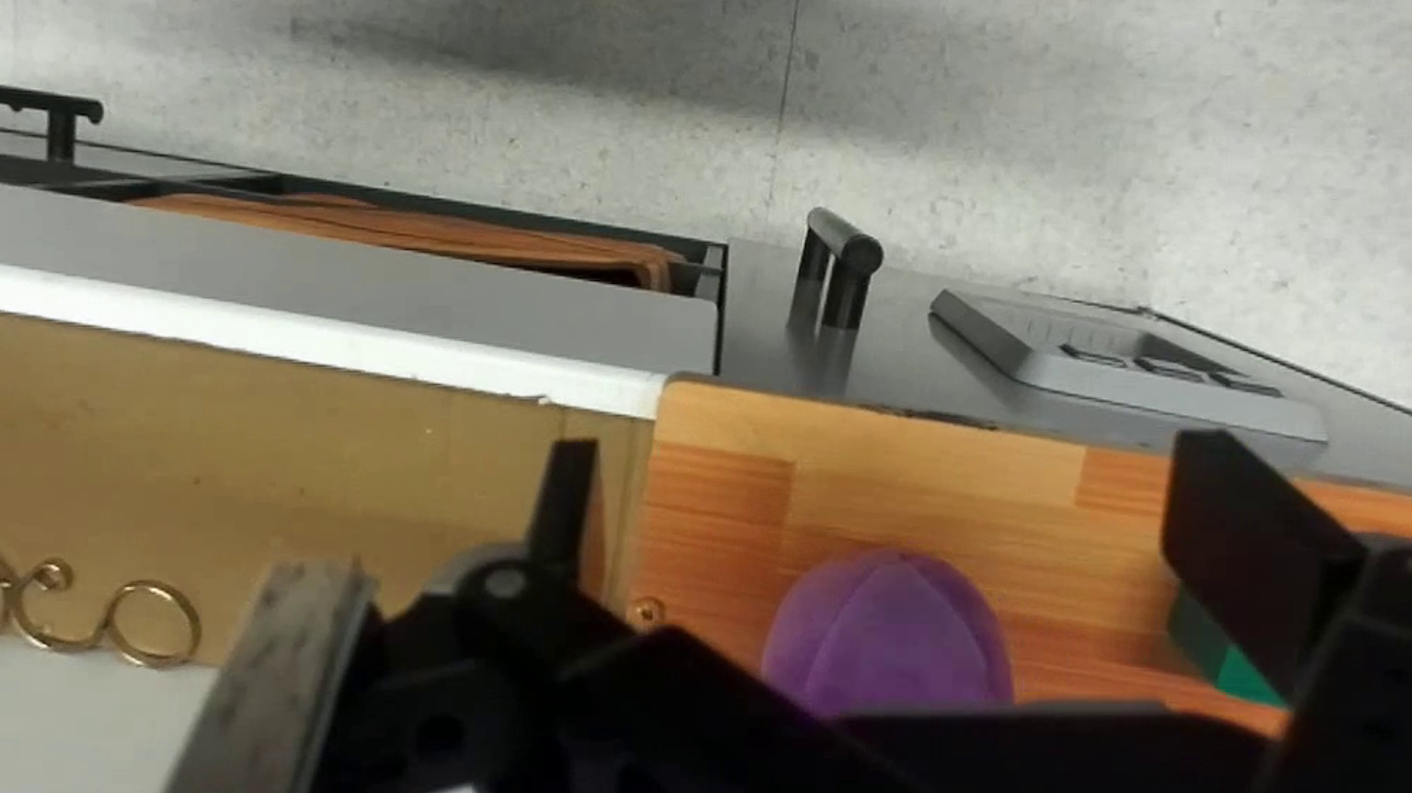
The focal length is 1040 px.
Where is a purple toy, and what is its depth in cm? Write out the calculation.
Position in the image: (888, 633)
Opposite edges: (766, 638), (998, 625)
Size in pixels = sqrt((998 - 766)^2 + (638 - 625)^2) = 232 px
Actual size ≈ 5.8 cm
Depth = focal length * actual size / size in pixels = 1040 * 5.8 / 232 = 26.0 cm
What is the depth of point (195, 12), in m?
0.850
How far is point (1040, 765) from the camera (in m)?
0.090
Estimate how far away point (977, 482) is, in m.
0.268
